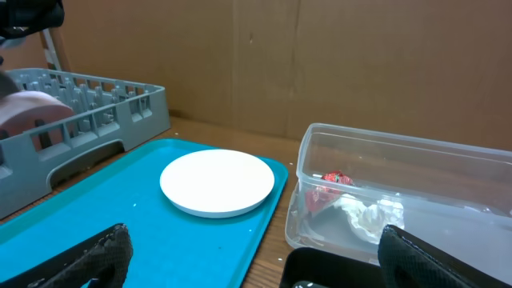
**Which way, and how far, should the hand shift sideways to be centered on the red wrapper? In mm, please. Answer in a sentence.**
That's 77mm to the right.

**Please say whether the large white plate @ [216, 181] lies to the right of the robot's hand.**
no

